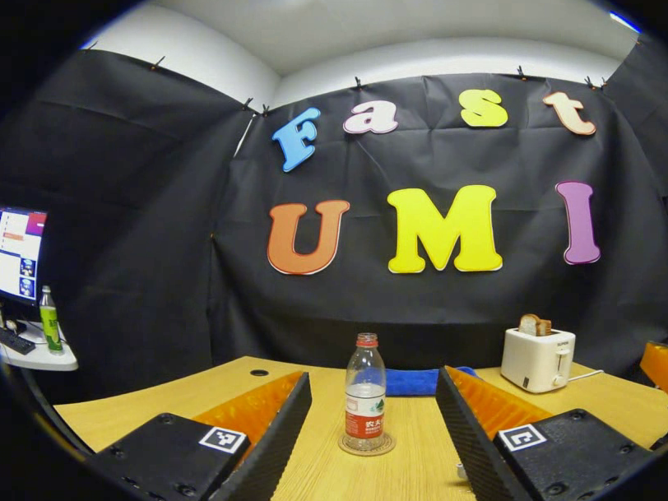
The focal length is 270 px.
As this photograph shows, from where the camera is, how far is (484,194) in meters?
0.67

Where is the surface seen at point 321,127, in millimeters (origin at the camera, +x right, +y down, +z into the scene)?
(-79, -630, 1071)

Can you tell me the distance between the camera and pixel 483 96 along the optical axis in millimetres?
764

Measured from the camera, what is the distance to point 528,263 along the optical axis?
56.4 cm

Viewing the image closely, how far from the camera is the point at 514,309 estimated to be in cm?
55.5

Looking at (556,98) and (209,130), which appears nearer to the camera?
(556,98)

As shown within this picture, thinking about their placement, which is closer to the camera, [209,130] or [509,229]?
[509,229]

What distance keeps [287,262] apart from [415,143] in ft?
2.10

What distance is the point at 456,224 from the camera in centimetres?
67.2

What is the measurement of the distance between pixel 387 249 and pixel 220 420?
687 mm

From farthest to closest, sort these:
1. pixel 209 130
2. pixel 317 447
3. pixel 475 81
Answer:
pixel 209 130 → pixel 475 81 → pixel 317 447

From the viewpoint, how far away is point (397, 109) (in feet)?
3.05

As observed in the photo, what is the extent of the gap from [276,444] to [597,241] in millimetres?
911

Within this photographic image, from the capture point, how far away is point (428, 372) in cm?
54.5

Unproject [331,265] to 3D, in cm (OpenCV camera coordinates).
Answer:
(-0.9, 5.0, 78.2)

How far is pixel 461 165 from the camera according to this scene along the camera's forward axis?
0.73 metres

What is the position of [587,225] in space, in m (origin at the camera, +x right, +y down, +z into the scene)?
(0.744, -0.103, 0.507)

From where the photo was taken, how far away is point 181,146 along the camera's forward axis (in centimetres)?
88.1

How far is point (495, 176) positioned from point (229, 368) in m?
1.01

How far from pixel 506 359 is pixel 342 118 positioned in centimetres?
117.7

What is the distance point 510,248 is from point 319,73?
167.6 cm

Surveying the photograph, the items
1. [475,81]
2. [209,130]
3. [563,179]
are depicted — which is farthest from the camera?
[209,130]
